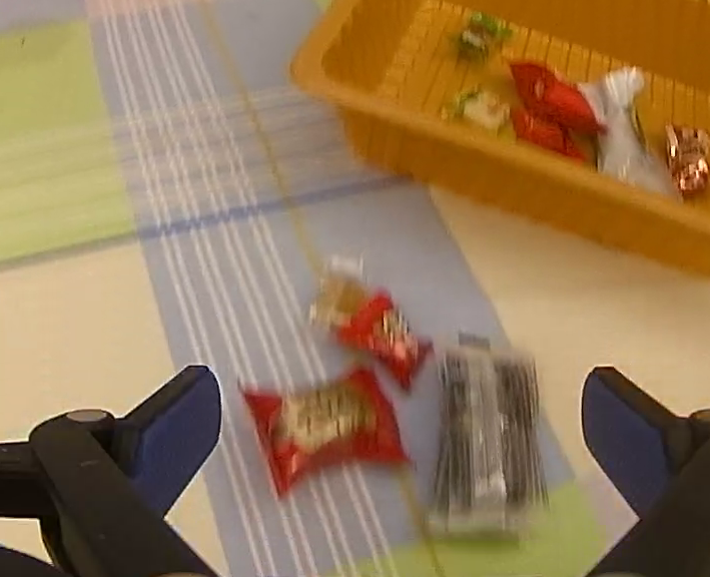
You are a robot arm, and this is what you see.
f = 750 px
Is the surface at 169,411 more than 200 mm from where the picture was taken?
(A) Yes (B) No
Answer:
(B) No
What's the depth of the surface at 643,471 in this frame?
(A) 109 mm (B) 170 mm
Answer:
(A) 109 mm
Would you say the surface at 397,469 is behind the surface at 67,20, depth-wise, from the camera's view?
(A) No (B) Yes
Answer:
(A) No
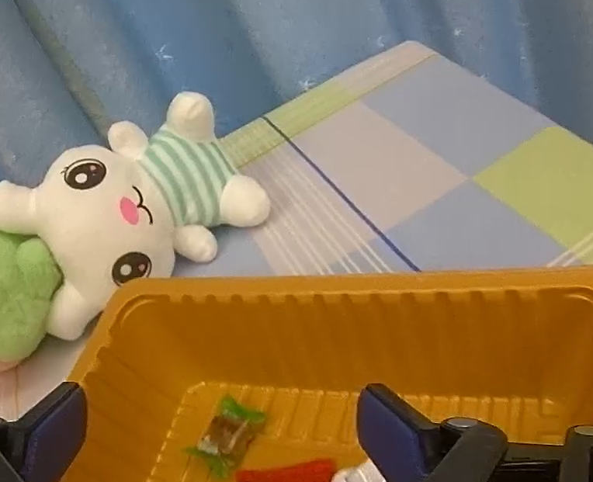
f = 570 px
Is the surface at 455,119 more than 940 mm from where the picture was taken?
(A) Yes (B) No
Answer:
(B) No
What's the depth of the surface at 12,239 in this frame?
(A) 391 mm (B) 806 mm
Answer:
(A) 391 mm
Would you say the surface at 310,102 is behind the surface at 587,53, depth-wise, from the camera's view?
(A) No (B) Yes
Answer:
(A) No
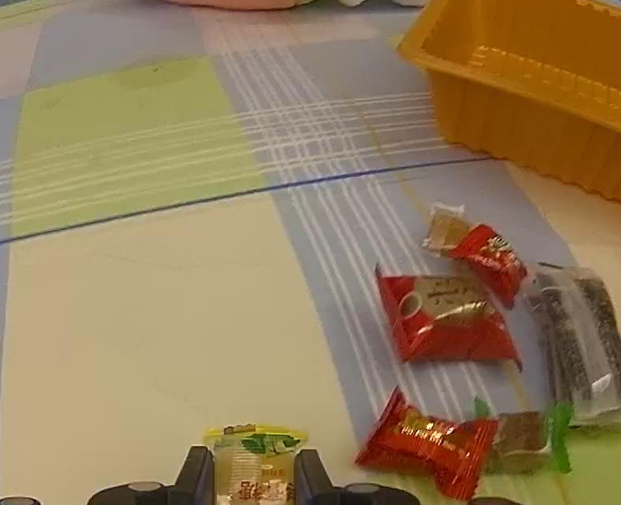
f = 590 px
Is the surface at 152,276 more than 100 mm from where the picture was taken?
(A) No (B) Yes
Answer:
(B) Yes
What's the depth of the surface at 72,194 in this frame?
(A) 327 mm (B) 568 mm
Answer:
(A) 327 mm
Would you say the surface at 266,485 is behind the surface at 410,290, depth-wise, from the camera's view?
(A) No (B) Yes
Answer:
(A) No
